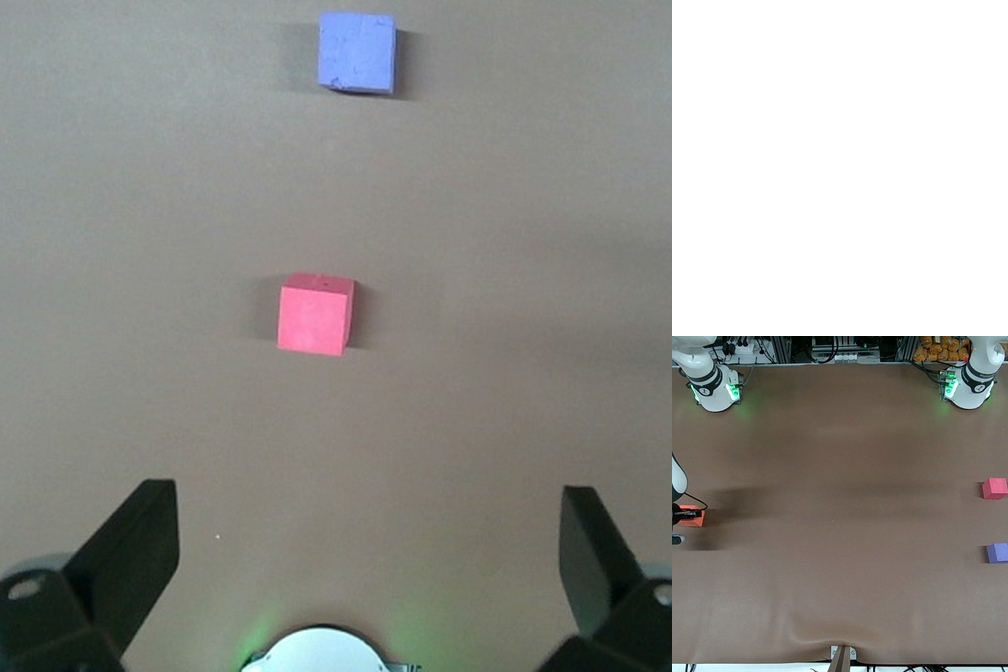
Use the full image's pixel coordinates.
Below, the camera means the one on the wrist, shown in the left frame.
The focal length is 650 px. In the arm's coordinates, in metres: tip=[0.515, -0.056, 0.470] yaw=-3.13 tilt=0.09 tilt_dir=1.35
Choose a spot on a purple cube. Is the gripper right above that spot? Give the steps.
Purple cube: at (357, 53)
Going straight down, the gripper lands at: (410, 257)
Gap right in the image ≈ -0.038 m
Gap up in the image ≈ 0.181 m
Image right, in the arm's axes = (cos(yaw), sin(yaw)) = (cos(-3.13), sin(-3.13)) = (-1.000, -0.012)
Image up, in the arm's axes = (-sin(yaw), cos(yaw)) = (0.012, -1.000)
Move = gap right × image right + gap up × image up = -0.038 × (-1.000, -0.012) + 0.181 × (0.012, -1.000) = (0.040, -0.181) m
Goal = tip + move = (0.515, -0.056) + (0.040, -0.181) = (0.555, -0.237) m
Length of the move = √(0.040² + (-0.181)²) = 0.185 m
Lined up (within 0.02 m)? 0.185 ≥ 0.02, so no
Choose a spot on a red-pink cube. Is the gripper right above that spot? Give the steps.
Red-pink cube: at (316, 316)
Going straight down, the gripper lands at: (410, 257)
Gap right in the image ≈ -0.084 m
Gap up in the image ≈ -0.043 m
Image right, in the arm's axes = (cos(yaw), sin(yaw)) = (cos(-3.13), sin(-3.13)) = (-1.000, -0.012)
Image up, in the arm's axes = (-sin(yaw), cos(yaw)) = (0.012, -1.000)
Move = gap right × image right + gap up × image up = -0.084 × (-1.000, -0.012) + (-0.043) × (0.012, -1.000) = (0.083, 0.044) m
Goal = tip + move = (0.515, -0.056) + (0.083, 0.044) = (0.598, -0.012) m
Length of the move = √(0.083² + 0.044²) = 0.094 m
Lined up (within 0.02 m)? 0.094 ≥ 0.02, so no
